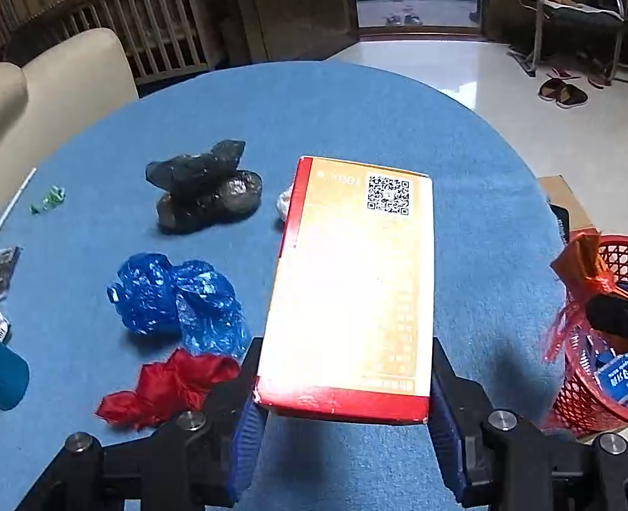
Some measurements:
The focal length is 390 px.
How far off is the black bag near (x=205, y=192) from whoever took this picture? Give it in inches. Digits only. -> 15.4
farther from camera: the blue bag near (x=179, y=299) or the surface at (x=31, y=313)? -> surface at (x=31, y=313)
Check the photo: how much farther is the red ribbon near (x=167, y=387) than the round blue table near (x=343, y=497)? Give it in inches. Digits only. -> 1.7
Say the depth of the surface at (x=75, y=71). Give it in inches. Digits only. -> 29.5
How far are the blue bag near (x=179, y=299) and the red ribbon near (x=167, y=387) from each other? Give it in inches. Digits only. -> 3.0
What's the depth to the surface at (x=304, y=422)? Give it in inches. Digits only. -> 10.4
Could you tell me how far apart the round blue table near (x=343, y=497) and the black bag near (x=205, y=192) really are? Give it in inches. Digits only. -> 12.4
